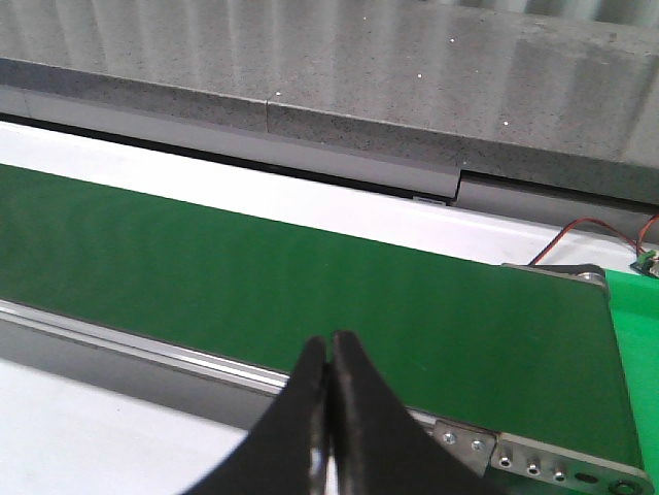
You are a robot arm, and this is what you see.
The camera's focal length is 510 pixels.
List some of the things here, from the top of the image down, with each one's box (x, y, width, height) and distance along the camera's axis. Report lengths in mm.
1. gray stone slab: [268, 0, 391, 204], 622 mm
2. green metal panel: [0, 166, 641, 301], 331 mm
3. green metal panel: [606, 271, 53, 210], 456 mm

